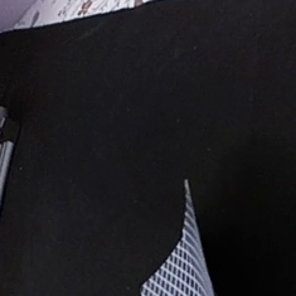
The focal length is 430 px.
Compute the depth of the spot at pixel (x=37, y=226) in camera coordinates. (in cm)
I'd estimate 24.2 cm.
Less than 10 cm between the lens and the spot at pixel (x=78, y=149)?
No.
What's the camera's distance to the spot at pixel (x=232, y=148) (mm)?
It's roughly 151 mm from the lens.
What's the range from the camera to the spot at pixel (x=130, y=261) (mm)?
Roughly 175 mm from the viewpoint.
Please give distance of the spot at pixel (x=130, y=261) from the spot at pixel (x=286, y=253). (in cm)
7.6 cm
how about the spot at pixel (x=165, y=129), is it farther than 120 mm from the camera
Yes.
